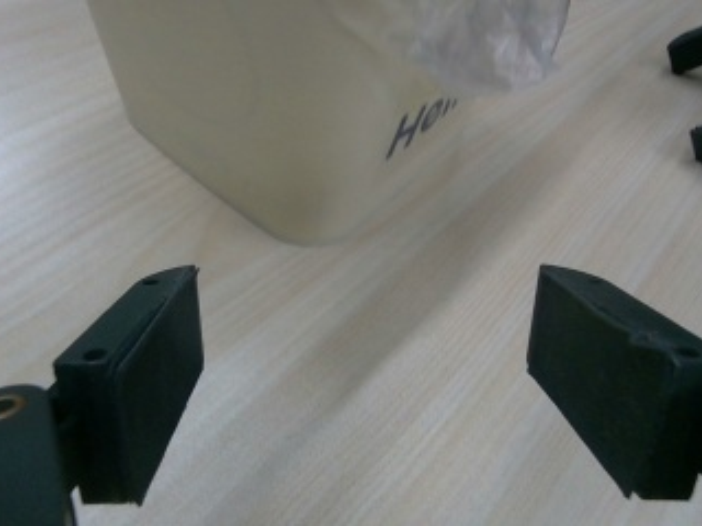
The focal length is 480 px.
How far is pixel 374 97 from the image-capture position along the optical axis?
0.146m

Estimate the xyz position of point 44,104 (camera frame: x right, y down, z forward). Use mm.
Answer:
(-155, -81, 232)

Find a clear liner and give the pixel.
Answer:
[481,36]

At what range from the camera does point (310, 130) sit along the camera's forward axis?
0.494 feet

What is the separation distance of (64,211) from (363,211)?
0.419 ft

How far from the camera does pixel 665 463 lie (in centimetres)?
7.0

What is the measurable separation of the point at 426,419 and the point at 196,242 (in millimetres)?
115

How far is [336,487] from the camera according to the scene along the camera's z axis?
15.2 cm

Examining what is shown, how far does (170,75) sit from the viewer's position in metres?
0.173

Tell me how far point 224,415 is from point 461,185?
15.6cm

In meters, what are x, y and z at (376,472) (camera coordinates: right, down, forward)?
(0.008, 0.069, 0.156)

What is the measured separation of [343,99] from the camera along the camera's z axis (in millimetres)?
141

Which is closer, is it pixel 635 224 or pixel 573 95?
pixel 635 224

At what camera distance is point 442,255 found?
0.213 metres

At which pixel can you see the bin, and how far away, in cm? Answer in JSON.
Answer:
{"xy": [306, 112], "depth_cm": 14.5}

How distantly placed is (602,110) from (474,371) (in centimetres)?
20.6

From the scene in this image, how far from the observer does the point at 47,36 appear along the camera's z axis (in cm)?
26.4

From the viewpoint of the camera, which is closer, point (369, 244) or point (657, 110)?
point (369, 244)

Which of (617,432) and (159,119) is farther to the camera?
(159,119)
